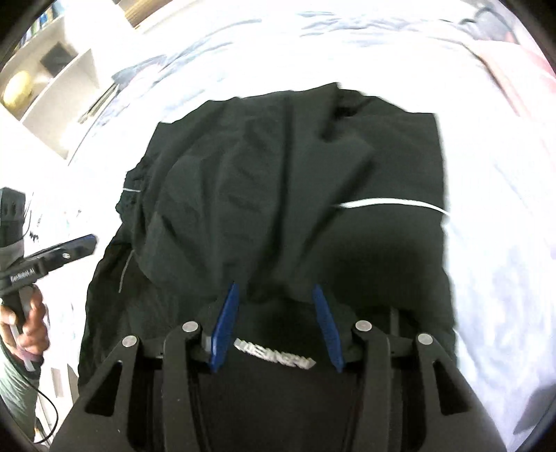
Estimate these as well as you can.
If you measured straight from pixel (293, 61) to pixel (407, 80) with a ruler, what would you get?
I'd say 10.9 in.
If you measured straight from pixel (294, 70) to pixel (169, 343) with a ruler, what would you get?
I'd say 21.1 in.
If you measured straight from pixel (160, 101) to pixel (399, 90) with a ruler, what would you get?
I'd say 25.4 in.
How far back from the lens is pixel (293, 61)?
About 16.0 in from the camera.
